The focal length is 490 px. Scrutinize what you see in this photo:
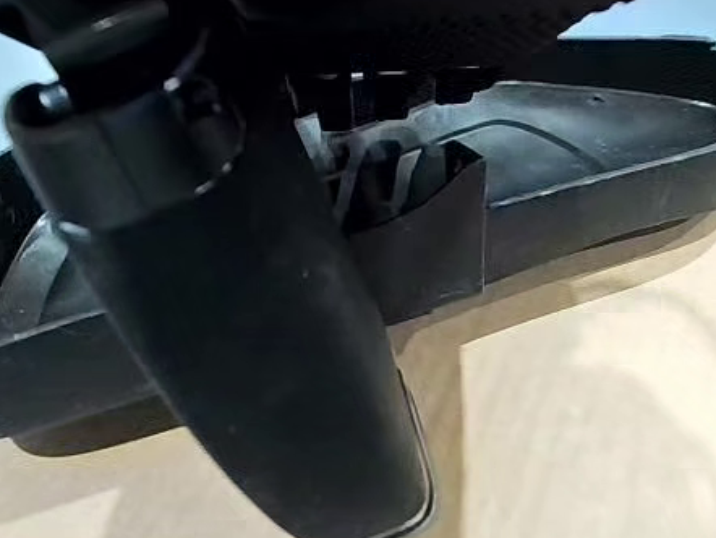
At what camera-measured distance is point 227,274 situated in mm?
63

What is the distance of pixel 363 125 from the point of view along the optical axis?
0.324 ft

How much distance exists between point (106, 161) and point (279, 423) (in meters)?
0.046

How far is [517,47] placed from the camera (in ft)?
0.209

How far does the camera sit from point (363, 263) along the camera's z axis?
0.122m

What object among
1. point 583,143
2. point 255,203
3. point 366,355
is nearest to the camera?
point 255,203

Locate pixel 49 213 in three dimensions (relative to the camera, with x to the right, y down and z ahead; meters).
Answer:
(-0.037, -0.007, 0.057)

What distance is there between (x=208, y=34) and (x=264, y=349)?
4.1 cm

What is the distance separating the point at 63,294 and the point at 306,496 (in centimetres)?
15.4

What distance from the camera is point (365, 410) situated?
0.087 m

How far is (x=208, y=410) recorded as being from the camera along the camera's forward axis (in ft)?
0.231

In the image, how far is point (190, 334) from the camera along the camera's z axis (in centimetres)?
6.4

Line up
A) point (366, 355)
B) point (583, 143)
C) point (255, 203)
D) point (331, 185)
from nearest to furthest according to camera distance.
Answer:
point (255, 203) → point (366, 355) → point (331, 185) → point (583, 143)

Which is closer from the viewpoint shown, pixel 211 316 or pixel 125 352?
pixel 211 316

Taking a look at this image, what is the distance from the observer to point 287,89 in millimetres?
64

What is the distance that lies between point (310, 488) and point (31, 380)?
3.84 inches

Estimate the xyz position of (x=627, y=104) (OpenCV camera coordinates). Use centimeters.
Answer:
(12.9, -7.9, 23.5)

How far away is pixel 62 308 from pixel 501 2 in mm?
192

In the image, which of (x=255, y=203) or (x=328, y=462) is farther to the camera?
(x=328, y=462)

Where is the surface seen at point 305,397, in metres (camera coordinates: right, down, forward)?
(-0.008, 0.020, 0.078)

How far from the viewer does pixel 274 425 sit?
7.6 centimetres

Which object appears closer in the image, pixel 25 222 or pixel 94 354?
pixel 94 354

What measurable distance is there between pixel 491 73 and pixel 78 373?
0.430 feet
